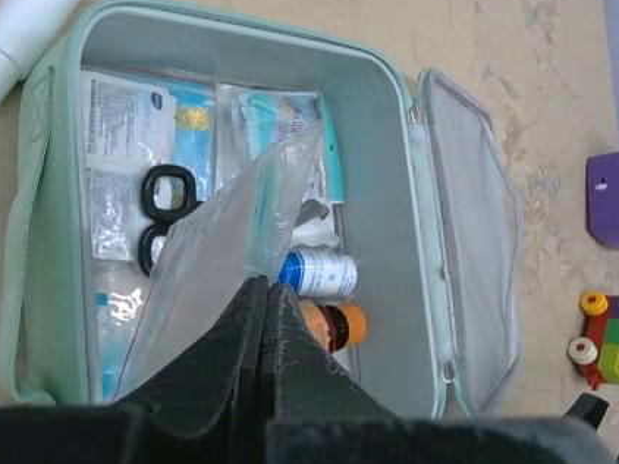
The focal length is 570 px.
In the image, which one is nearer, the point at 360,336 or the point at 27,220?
the point at 27,220

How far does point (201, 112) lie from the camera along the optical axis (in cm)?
33.4

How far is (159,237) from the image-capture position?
299mm

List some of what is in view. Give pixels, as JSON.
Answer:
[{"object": "clear pouch", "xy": [214, 275]}]

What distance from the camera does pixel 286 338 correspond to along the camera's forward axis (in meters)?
0.101

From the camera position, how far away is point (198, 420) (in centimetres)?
6.6

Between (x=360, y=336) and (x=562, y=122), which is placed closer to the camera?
(x=360, y=336)

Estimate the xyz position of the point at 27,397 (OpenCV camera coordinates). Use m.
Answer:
(-0.135, 0.078, 0.274)

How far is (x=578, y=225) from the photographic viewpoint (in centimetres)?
69.7

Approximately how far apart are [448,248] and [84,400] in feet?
0.796

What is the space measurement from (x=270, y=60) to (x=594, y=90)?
0.608m

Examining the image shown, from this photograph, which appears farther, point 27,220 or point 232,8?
point 232,8

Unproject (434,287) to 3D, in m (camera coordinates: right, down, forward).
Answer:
(0.081, 0.035, 0.373)

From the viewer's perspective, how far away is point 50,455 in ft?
0.105

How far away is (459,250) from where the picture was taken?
390 mm

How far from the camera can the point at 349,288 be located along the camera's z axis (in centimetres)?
38.7

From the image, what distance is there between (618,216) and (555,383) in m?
0.218

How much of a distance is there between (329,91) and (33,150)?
0.208 metres
